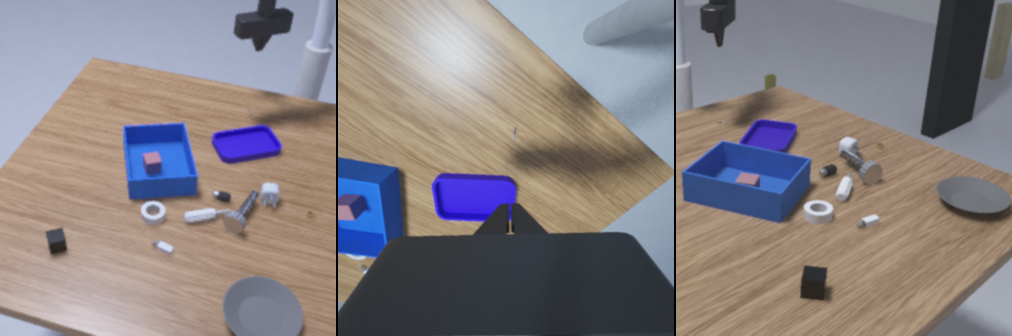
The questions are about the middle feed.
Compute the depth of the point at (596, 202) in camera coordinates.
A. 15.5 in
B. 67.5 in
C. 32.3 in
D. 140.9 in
A.
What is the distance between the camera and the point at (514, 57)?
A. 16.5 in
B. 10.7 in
B.
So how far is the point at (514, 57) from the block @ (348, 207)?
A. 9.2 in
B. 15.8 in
B.
